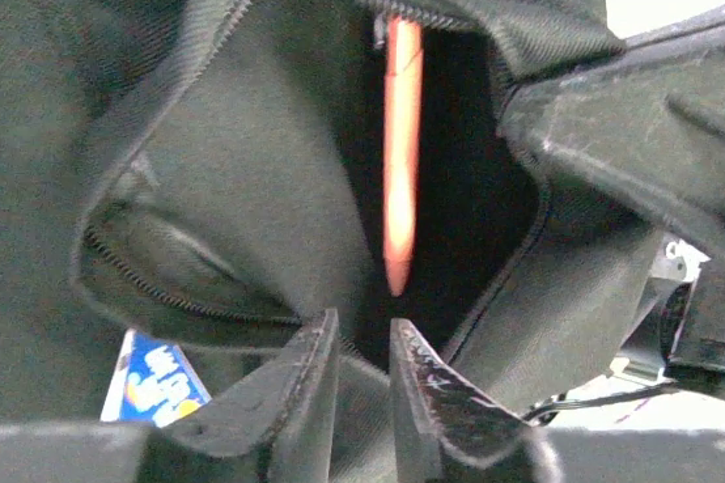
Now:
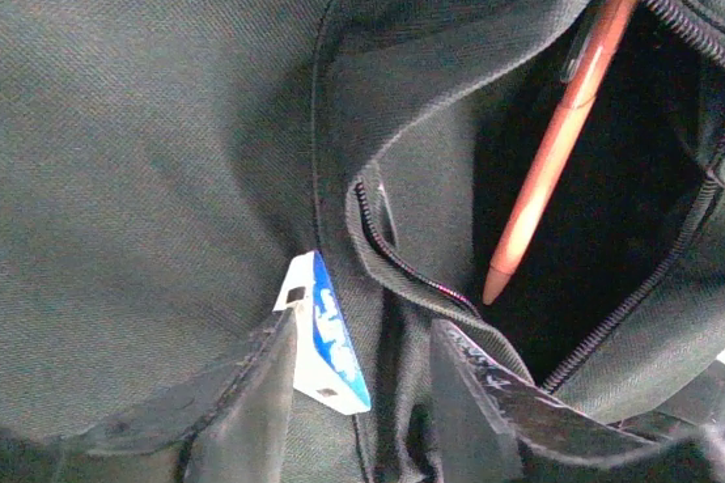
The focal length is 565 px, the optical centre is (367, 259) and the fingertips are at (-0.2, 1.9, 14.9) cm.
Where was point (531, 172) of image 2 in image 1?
[386, 151]
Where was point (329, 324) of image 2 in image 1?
[158, 385]
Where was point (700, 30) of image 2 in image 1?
out of view
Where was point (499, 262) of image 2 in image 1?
[388, 252]
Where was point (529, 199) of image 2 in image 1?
[391, 182]
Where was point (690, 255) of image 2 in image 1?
[558, 213]
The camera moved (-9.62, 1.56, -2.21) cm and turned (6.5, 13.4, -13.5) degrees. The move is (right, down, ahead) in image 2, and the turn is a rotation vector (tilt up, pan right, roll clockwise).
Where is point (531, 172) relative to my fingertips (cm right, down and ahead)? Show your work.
In image 1: (386, 151)
Lens distortion: small
Corrected for the turn = (386, 151) rotated by (-6.5, -13.4, 13.5) degrees = (272, 207)
Shift in x = 272 - 531 = -259 px
Pixels from centre = 272 - 367 = -95 px
Depth = (focal length × move right - pixels from centre × move ahead) / shift = (565 × (-9.62) - (-95) × (-2.21)) / (-259) = (-5435.3 - 209.95) / (-259) = -5645.25 / (-259) = 21.8 cm
Right of the camera = (x - centre x) × depth / focal length = (531 - 367) × 21.8 / 565 = 6.3 cm
Down from the camera = (y - centre y) × depth / focal length = (172 - 259) × 21.8 / 565 = -3.4 cm
Offset = (right, down, depth) - fingertips = (6.3, -3.4, 21.8) - (-0.2, 1.9, 14.9) = (6.5, -5.3, 6.9) cm
Between the fingers? no
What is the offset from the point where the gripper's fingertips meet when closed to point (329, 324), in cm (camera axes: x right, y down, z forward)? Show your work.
In image 1: (158, 385)
Lens distortion: small
Corrected for the turn = (158, 385) rotated by (-6.5, -13.4, 13.5) degrees = (-56, 397)
Shift in x = -56 - 329 = -385 px
Pixels from centre = -56 - 367 = -423 px
Depth = (focal length × move right - pixels from centre × move ahead) / shift = (565 × (-9.62) - (-423) × (-2.21)) / (-385) = (-5435.3 - 934.83) / (-385) = -6370.13 / (-385) = 16.5 cm
Right of the camera = (x - centre x) × depth / focal length = (329 - 367) × 16.5 / 565 = -1.1 cm
Down from the camera = (y - centre y) × depth / focal length = (324 - 259) × 16.5 / 565 = 1.9 cm
Offset = (right, down, depth) - fingertips = (-1.1, 1.9, 16.5) - (-0.2, 1.9, 14.9) = (-0.9, 0.0, 1.6) cm
Between the fingers? maybe
